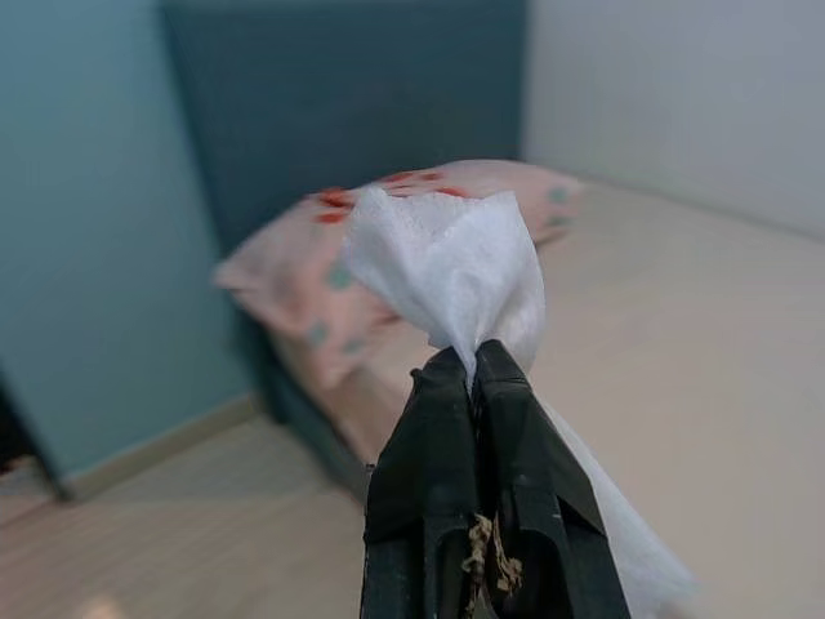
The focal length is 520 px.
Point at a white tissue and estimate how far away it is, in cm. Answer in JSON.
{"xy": [451, 261], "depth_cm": 10.8}
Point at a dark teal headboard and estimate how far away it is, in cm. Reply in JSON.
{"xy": [311, 96], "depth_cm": 97.1}
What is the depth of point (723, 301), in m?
0.83
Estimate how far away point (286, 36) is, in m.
0.91
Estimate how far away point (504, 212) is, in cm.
12.3
